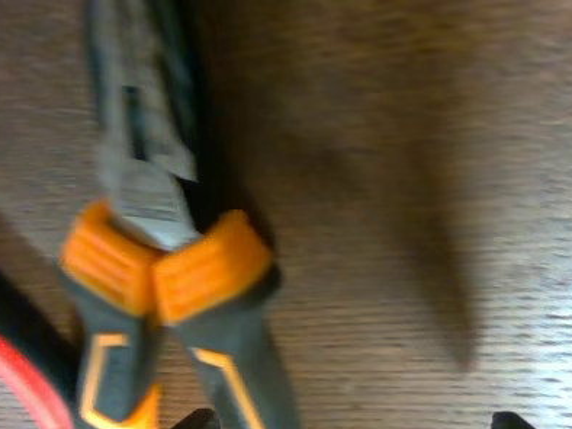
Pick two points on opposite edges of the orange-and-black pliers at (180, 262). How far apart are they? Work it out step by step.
Real size ≈ 3.9 cm
Edges: (65, 274), (270, 253)
Apparent size = √((270 − 65)² + (274 − 253)²) = 206 px
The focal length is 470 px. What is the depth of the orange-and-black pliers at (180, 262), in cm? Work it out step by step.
Depth = focal length × real size / apparent size = 470 × 3.9 / 206 = 8.9 cm
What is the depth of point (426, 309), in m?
0.101
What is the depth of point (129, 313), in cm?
9.0
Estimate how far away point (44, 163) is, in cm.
9.9
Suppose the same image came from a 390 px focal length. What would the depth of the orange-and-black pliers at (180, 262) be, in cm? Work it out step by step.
Depth = focal length × real size / apparent size = 390 × 3.9 / 206 = 7.4 cm
